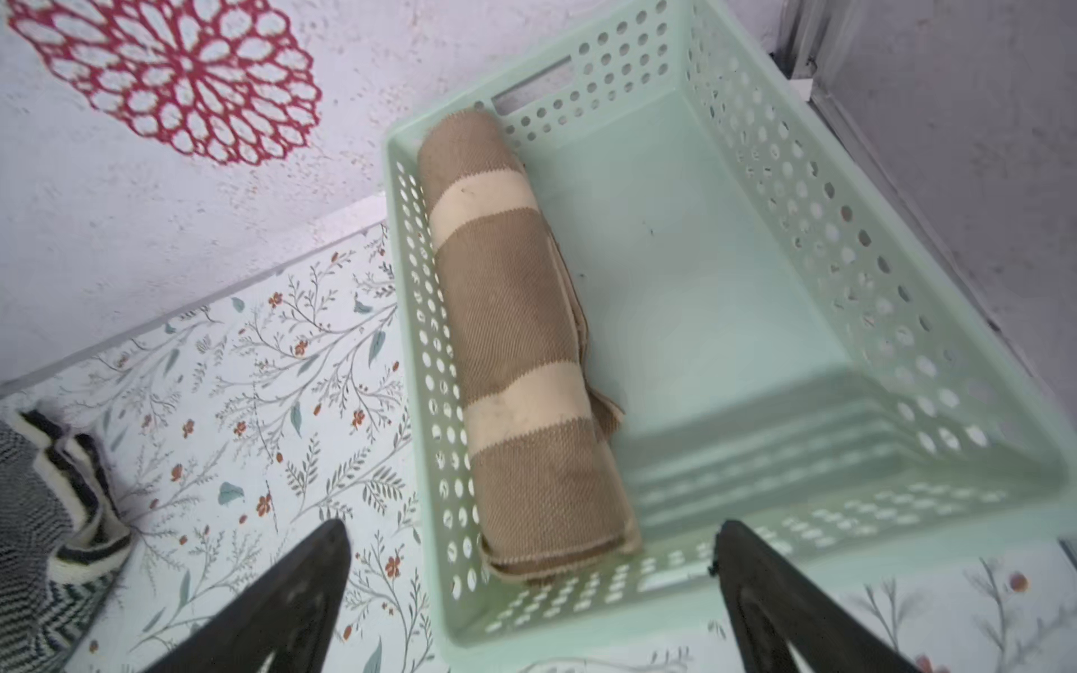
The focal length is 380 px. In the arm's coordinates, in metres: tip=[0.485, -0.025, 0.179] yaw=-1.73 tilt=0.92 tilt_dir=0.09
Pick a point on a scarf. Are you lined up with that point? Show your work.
Scarf: pixel (519, 362)
Where the gripper would land if it went straight down: (600, 528)
Gap right in the image: about -0.041 m
Gap up in the image: about 0.081 m
Image right, in the arm's axes = (cos(yaw), sin(yaw)) = (cos(-1.73), sin(-1.73)) = (-0.159, -0.987)
Image up, in the arm's axes = (-sin(yaw), cos(yaw)) = (0.987, -0.159)
Move = gap right * image right + gap up * image up = -0.041 * (-0.159, -0.987) + 0.081 * (0.987, -0.159) = (0.086, 0.028) m
New position = tip + move = (0.485, -0.025) + (0.086, 0.028) = (0.571, 0.003) m
Distance to move = sqrt(0.086^2 + 0.028^2) = 0.090 m
Lined up (within 0.02 m)? 0.090 >= 0.02, so no
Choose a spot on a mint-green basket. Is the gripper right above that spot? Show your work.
Mint-green basket: pixel (845, 261)
Where the gripper would land if it went straight down: (600, 528)
Gap right in the image: about 0.136 m
Gap up in the image: about 0.120 m
Image right, in the arm's axes = (cos(yaw), sin(yaw)) = (cos(-1.73), sin(-1.73)) = (-0.159, -0.987)
Image up, in the arm's axes = (-sin(yaw), cos(yaw)) = (0.987, -0.159)
Move = gap right * image right + gap up * image up = 0.136 * (-0.159, -0.987) + 0.120 * (0.987, -0.159) = (0.097, -0.153) m
New position = tip + move = (0.485, -0.025) + (0.097, -0.153) = (0.582, -0.178) m
Distance to move = sqrt(0.097^2 + (-0.153)^2) = 0.181 m
Lined up (within 0.02 m)? 0.181 >= 0.02, so no
